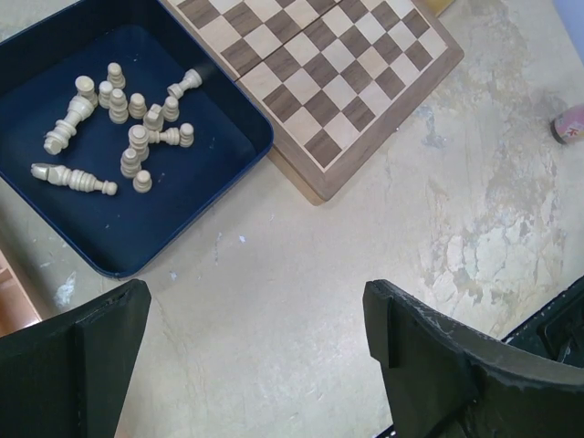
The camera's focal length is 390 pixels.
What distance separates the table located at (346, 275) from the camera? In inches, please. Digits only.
15.9
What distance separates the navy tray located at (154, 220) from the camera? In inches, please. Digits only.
13.5
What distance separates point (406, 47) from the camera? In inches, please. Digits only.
18.1
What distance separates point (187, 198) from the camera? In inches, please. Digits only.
14.0
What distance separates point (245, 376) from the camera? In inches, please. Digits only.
13.7
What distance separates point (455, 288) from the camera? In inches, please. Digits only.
17.8
